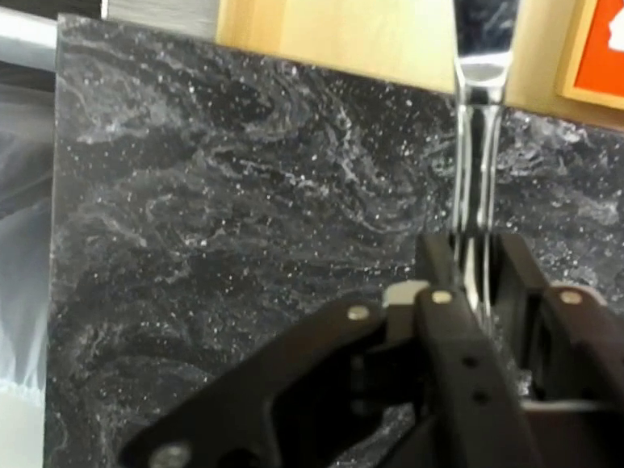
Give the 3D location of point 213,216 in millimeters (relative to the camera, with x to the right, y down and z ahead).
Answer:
(-52, -10, 326)

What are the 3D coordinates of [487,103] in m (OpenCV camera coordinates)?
(0.046, -0.034, 0.151)

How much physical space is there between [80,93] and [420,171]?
18.8 centimetres

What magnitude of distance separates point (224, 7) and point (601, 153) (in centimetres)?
23.9

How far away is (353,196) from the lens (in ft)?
0.978

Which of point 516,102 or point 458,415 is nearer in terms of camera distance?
point 458,415

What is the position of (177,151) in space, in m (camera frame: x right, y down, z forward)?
(-0.070, -0.044, 0.321)

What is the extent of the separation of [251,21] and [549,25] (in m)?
0.197

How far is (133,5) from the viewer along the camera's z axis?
1.249m

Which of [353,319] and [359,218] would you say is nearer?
[353,319]

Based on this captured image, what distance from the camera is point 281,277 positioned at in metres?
0.324

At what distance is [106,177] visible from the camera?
33.9 centimetres

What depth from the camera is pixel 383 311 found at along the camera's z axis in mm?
121

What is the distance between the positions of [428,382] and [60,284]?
318 millimetres

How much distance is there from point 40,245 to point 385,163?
23.79 inches

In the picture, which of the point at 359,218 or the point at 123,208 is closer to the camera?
the point at 359,218

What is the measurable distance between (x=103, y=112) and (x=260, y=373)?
26.3 cm

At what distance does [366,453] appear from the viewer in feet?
1.112

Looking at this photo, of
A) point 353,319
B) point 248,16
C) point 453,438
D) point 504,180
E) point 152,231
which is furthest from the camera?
point 248,16

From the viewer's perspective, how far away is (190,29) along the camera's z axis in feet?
4.028

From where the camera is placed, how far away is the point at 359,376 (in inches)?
4.66

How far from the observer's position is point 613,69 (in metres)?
0.363

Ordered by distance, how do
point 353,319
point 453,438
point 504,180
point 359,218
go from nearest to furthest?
point 453,438 < point 353,319 < point 504,180 < point 359,218
